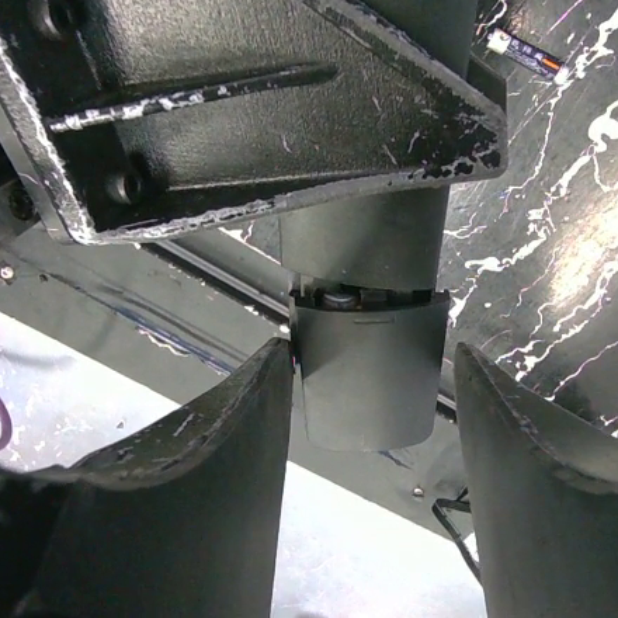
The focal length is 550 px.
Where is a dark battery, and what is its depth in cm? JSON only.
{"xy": [527, 55], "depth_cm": 26.9}
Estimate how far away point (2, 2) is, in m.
0.083
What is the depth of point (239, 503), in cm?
9.1
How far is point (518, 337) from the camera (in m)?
0.365
